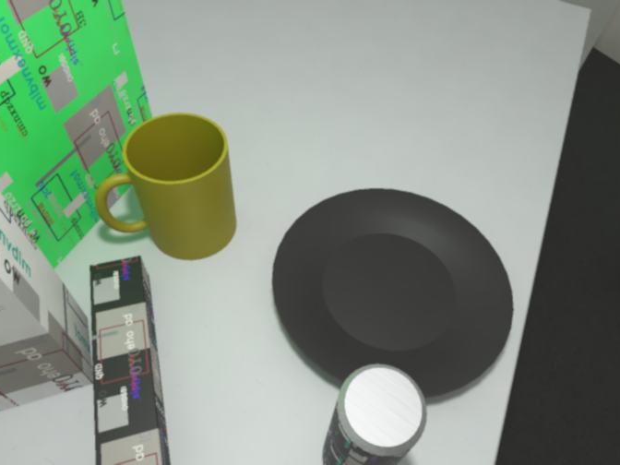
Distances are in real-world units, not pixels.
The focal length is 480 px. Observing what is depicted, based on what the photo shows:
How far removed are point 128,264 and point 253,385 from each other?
156mm

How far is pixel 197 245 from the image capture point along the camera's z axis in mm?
473

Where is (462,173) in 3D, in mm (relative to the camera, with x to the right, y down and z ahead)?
(187, -72, 585)

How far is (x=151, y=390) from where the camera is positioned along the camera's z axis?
37.2 cm

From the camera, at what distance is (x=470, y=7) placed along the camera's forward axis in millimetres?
827

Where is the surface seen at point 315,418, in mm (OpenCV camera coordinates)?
(5, 156, 404)

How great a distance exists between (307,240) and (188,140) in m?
0.154

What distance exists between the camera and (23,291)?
0.305 meters

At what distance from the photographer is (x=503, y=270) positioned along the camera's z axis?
477 millimetres

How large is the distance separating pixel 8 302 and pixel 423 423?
0.839 ft

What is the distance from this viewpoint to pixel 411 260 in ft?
1.638

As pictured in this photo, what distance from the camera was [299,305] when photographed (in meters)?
0.450

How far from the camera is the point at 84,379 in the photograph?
0.401m

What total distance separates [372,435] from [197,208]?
0.250 meters

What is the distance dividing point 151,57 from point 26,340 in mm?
485

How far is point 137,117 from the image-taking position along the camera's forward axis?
0.512m

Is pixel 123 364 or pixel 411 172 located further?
pixel 411 172

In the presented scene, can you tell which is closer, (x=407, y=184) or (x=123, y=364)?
(x=123, y=364)

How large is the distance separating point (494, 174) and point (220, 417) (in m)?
0.418

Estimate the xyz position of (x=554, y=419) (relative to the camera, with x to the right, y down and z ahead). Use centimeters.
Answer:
(63.3, 48.2, 123.1)
